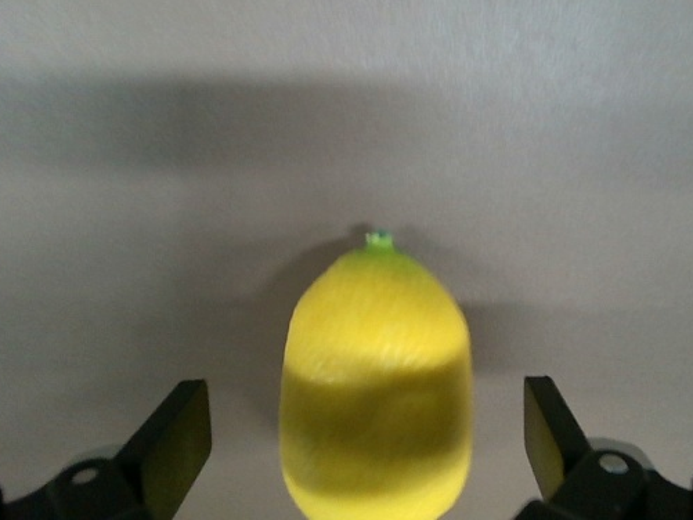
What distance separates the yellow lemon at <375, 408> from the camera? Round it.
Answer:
6in or so.
